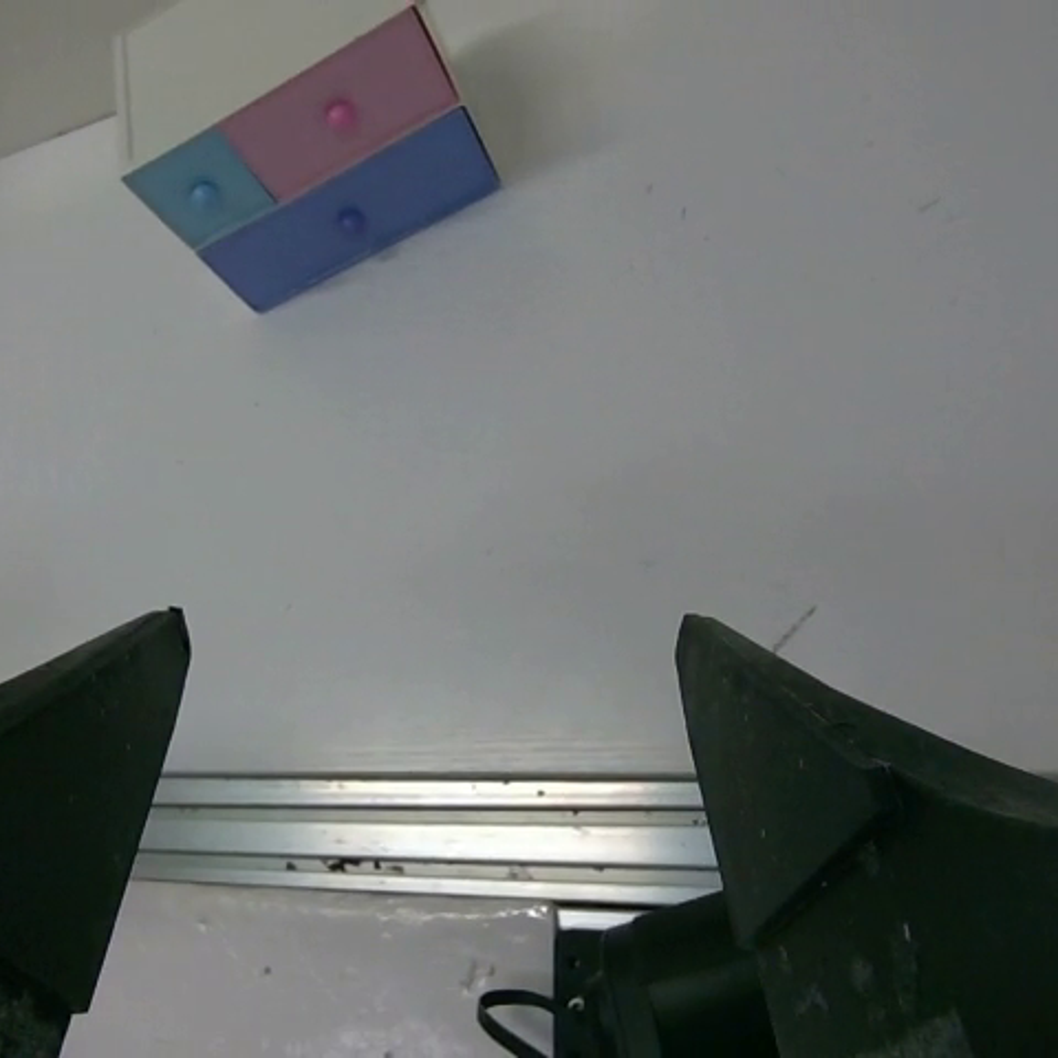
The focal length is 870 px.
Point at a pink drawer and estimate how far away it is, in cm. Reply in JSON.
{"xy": [384, 87], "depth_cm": 57.1}
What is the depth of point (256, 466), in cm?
65.0
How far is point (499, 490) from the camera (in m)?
0.560
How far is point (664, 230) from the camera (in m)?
0.589
